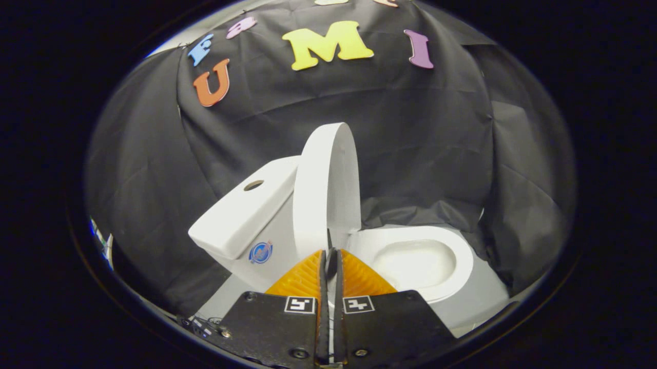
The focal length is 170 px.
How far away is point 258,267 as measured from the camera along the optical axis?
0.701ft

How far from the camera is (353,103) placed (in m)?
0.73

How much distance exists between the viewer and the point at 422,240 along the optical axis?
0.47m

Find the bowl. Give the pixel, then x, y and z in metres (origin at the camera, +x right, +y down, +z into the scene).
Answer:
(416, 261), at (0.300, 0.309, 0.481)

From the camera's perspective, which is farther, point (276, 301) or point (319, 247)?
point (319, 247)

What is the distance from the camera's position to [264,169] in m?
0.43

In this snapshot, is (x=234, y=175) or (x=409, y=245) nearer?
(x=409, y=245)

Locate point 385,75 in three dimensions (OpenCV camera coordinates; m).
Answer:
(0.261, -0.643, 0.611)

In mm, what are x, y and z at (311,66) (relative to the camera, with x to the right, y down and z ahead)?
(-107, -693, 600)

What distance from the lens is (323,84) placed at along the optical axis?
67.4 cm

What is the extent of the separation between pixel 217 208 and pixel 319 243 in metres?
0.24

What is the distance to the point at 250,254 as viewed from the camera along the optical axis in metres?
0.20

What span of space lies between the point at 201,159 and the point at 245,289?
1.01 meters

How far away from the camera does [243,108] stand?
758 millimetres

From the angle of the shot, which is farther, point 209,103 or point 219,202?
point 209,103

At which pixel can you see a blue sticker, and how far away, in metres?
(260, 252), 0.225 metres

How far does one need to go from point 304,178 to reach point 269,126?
85.8 centimetres

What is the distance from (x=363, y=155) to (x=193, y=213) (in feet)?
3.85

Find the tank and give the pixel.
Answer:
[241, 215]

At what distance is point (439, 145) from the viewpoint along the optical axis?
82.5 cm
